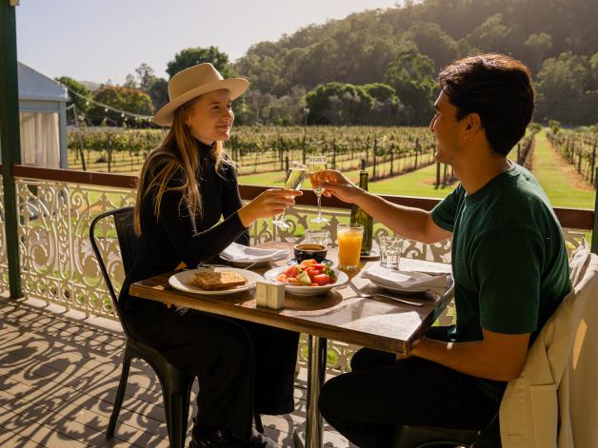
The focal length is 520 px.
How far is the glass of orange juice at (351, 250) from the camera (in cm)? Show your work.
Edges: (350, 224), (346, 271)
Physical size ≈ 16.5 cm
Size in pixels = √((350 − 346)² + (271 − 224)²) = 47 px
Depth = focal length × physical size ÷ size in pixels = 520 × 16.5 ÷ 47 = 182.6 cm
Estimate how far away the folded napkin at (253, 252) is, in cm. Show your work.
Edges: (222, 251), (283, 258)
Physical size ≈ 23.0 cm
Size in pixels = √((283 − 222)² + (258 − 251)²) = 61 px
Depth = focal length × physical size ÷ size in pixels = 520 × 23.0 ÷ 61 = 196.1 cm
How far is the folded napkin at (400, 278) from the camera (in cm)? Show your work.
Edges: (362, 274), (447, 285)
Physical size ≈ 26.3 cm
Size in pixels = √((447 − 362)² + (285 − 274)²) = 86 px
Depth = focal length × physical size ÷ size in pixels = 520 × 26.3 ÷ 86 = 159.0 cm
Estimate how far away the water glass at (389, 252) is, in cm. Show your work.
Edges: (391, 235), (391, 269)
Physical size ≈ 11.5 cm
Size in pixels = 269 − 235 = 34 px
Depth = focal length × physical size ÷ size in pixels = 520 × 11.5 ÷ 34 = 175.9 cm
